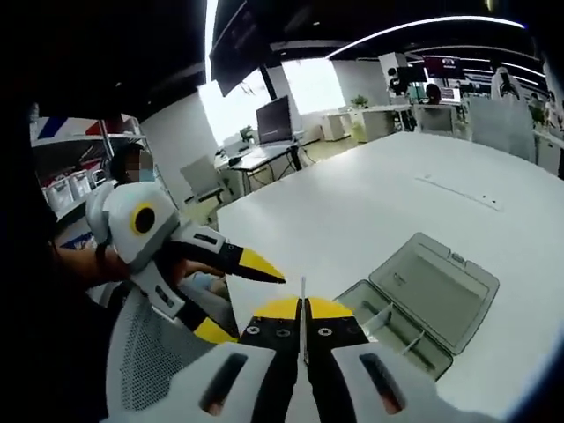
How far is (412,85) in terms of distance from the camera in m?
2.664

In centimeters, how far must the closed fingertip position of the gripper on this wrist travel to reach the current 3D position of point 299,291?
17.7

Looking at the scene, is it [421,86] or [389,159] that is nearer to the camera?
[389,159]

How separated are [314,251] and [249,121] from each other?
4.309 meters

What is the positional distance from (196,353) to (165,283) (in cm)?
13.4

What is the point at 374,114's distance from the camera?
3.468 metres

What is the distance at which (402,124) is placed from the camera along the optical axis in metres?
3.140

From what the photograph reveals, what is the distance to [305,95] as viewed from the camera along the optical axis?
421.2cm

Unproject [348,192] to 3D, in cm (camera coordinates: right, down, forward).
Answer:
(15.3, -6.3, 52.3)

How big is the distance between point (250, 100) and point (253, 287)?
4510mm

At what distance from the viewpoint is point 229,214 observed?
2.119ft

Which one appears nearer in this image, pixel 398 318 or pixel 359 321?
pixel 398 318

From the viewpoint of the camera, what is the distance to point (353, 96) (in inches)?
180.24

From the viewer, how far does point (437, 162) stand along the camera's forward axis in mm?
515

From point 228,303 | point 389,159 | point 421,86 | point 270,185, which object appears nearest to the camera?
point 228,303

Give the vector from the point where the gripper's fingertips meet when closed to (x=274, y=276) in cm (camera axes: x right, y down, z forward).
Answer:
(-3.1, 0.3, 4.0)

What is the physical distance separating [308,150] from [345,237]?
13.874ft

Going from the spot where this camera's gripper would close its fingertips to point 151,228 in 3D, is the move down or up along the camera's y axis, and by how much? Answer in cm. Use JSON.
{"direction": "up", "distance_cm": 4.3}

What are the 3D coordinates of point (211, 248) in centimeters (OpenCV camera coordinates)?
(-8.4, 3.4, 16.7)

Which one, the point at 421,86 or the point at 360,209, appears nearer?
the point at 360,209

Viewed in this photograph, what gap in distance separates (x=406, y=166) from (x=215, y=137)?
4.193 metres

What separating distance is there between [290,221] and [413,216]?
0.996 feet

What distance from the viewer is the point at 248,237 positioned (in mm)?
477

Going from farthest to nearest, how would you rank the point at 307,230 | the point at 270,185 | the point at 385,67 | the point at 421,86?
the point at 385,67 > the point at 421,86 > the point at 270,185 > the point at 307,230

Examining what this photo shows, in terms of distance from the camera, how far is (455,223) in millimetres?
278

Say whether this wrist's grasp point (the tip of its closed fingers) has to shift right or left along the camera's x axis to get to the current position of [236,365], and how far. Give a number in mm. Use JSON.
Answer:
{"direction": "left", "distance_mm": 33}

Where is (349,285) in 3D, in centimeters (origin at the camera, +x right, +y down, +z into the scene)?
(8.4, 11.2, 26.8)
